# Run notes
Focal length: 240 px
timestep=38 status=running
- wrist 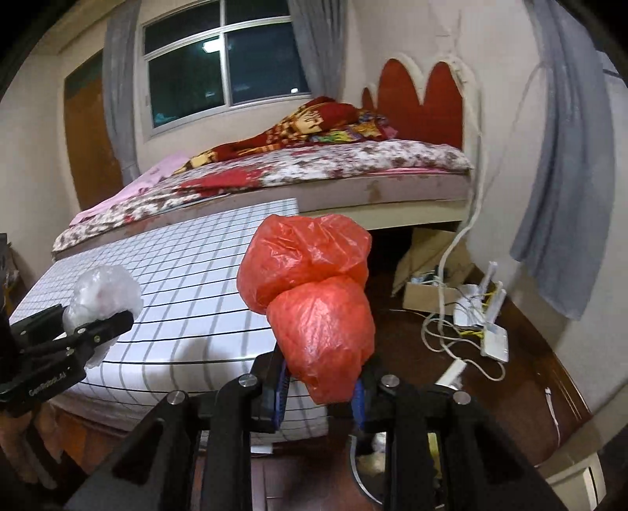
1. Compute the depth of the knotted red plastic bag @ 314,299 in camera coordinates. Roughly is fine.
about 4 inches
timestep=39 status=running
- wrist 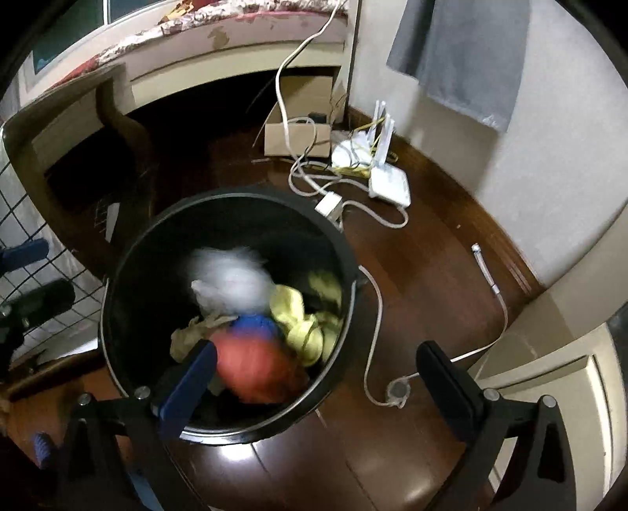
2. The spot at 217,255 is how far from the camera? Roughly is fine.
about 12 inches
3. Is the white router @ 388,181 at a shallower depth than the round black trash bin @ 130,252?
no
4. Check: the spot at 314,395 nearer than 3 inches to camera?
no
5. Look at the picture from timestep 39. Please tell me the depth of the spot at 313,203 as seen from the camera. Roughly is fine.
about 22 inches
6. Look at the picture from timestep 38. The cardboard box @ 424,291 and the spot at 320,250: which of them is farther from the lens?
the cardboard box @ 424,291
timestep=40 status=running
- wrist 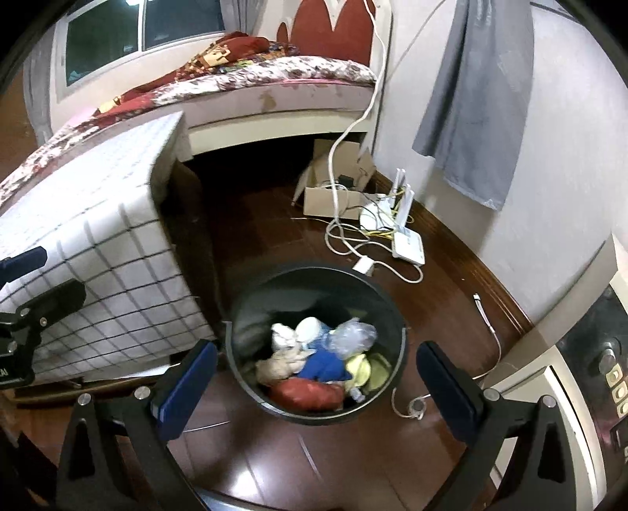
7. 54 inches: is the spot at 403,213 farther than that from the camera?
no
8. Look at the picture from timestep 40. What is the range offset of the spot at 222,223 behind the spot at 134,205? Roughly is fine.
about 26 inches
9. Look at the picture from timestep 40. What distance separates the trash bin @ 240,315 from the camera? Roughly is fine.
about 12 inches
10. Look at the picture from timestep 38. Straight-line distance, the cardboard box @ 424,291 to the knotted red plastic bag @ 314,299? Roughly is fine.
about 31 inches
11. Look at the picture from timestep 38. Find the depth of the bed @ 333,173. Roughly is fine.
about 27 inches
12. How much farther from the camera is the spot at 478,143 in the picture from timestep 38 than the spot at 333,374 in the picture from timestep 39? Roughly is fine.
21 inches
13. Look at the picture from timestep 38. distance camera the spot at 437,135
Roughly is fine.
about 34 inches
